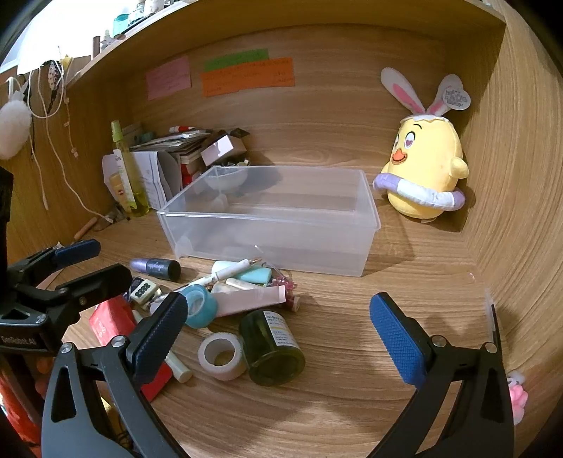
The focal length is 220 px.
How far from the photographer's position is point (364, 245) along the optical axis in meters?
0.211

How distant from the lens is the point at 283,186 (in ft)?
1.202

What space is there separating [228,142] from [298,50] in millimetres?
240

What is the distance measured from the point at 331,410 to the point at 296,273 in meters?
0.161

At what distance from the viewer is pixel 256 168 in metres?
0.357

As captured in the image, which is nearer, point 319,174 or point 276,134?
point 319,174

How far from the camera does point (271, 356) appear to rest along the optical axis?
12.8cm

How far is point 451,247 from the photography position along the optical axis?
25.7 centimetres

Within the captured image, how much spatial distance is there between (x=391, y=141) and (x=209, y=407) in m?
0.499

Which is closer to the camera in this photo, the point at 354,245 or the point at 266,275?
the point at 354,245

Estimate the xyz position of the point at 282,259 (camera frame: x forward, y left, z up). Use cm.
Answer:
(25.1, -0.6, -2.8)

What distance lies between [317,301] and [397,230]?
0.185 metres

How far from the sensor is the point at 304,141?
42.3 centimetres

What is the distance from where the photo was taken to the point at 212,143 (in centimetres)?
39.8

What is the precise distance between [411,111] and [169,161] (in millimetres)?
476

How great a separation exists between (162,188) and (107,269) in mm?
321

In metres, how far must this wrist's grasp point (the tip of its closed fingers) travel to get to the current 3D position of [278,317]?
0.049

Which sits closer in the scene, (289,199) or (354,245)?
(354,245)

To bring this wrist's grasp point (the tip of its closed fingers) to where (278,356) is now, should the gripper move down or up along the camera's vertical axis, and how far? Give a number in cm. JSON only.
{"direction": "down", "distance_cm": 4.5}

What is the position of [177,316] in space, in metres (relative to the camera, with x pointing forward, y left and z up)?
(0.091, 0.048, -0.039)

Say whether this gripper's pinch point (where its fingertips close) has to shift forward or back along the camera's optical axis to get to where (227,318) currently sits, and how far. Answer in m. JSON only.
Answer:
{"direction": "forward", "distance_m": 0.081}

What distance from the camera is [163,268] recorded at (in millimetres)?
241

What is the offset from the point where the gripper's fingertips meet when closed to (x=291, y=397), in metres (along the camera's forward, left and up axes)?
(0.010, -0.010, -0.094)

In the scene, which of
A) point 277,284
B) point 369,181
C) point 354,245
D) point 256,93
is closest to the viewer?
point 354,245

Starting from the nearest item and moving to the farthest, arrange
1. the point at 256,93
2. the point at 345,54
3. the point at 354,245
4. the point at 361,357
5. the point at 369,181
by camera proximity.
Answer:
1. the point at 361,357
2. the point at 354,245
3. the point at 345,54
4. the point at 256,93
5. the point at 369,181

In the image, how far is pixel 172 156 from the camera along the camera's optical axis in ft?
1.239

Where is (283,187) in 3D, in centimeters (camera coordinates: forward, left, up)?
(36.7, -1.0, 8.0)
